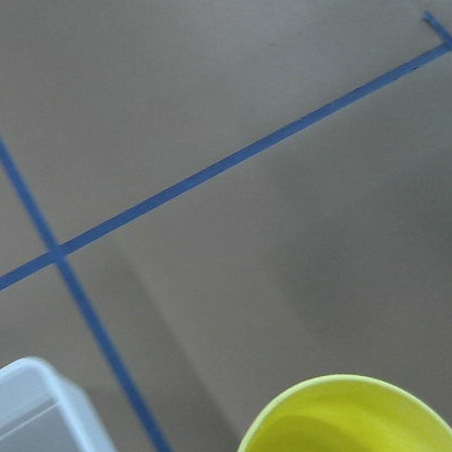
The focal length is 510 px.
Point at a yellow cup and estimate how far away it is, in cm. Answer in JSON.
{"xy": [335, 429], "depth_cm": 22.8}
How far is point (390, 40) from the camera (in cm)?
46.7
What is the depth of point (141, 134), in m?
0.437
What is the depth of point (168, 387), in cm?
36.7
